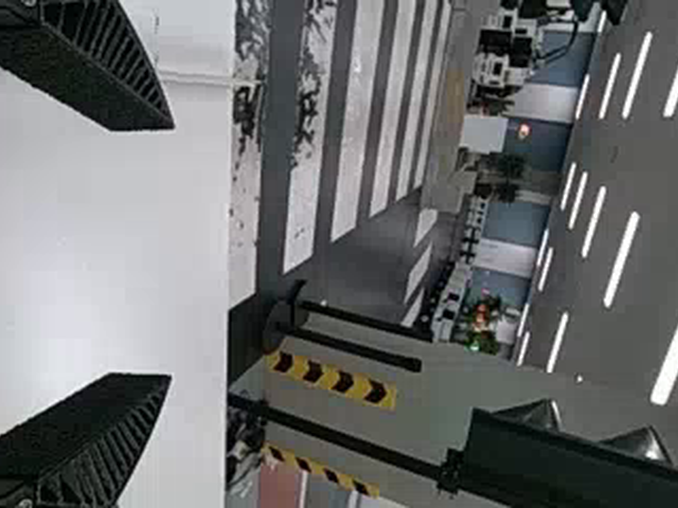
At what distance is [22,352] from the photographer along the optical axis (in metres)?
0.40

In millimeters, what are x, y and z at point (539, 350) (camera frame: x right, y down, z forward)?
(4325, 2084, 9916)

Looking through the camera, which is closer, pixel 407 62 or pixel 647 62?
pixel 407 62

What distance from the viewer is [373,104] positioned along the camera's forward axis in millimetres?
3591

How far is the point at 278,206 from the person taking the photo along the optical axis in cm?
245.2

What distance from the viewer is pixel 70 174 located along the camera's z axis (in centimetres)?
40.0

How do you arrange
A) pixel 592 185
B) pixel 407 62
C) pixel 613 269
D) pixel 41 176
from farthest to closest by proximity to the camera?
pixel 592 185 > pixel 613 269 > pixel 407 62 > pixel 41 176

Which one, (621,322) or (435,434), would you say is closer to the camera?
(435,434)

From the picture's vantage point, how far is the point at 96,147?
41.8 cm

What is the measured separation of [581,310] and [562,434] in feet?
21.00

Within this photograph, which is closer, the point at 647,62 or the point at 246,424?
the point at 246,424

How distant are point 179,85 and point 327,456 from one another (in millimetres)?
2649

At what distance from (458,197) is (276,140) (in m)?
4.92

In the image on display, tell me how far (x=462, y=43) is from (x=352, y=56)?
4259mm

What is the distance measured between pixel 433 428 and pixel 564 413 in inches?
29.36

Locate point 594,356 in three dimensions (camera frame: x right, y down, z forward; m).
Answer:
(3.320, 1.337, 5.957)

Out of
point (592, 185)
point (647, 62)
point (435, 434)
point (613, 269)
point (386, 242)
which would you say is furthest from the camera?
point (592, 185)

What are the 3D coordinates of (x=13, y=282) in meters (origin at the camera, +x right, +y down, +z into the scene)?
(-0.268, 0.023, 0.374)

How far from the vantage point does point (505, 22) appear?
315.22 inches

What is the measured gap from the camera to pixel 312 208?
2900mm

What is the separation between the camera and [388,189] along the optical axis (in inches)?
182.58

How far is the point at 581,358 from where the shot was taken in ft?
21.49

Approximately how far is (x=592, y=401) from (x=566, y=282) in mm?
6951
